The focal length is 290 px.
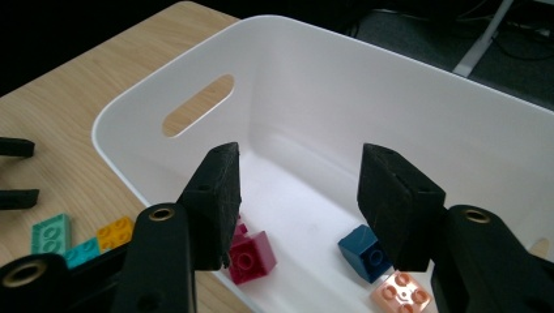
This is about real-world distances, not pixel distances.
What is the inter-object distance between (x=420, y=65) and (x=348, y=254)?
15.9 cm

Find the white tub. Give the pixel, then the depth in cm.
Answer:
[314,85], 26.8 cm

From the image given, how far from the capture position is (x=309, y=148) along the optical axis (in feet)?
1.072

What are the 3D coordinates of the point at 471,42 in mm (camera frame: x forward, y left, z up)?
(1500, -1038, 608)

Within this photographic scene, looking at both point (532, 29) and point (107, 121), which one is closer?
point (107, 121)

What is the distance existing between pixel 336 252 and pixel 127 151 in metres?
0.197

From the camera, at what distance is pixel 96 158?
35.5 cm

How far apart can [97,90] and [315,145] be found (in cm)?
35.4

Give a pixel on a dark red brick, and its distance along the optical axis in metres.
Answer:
(250,256), 0.235 metres

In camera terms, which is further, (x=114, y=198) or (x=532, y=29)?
(x=532, y=29)

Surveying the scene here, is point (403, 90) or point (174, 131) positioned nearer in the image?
point (403, 90)

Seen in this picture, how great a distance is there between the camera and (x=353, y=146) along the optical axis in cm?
28.7

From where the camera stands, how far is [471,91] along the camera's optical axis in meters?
0.182

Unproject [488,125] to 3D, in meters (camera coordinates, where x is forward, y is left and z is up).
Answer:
(0.186, -0.140, 0.020)

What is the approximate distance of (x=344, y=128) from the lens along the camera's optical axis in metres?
0.279

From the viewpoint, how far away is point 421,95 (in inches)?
8.09

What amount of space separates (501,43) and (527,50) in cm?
11.7

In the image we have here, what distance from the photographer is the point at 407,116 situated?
22.4cm

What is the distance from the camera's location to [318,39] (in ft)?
0.763
